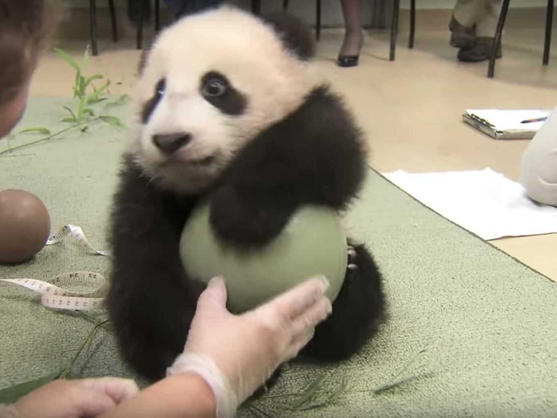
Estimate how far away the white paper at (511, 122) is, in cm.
236.1
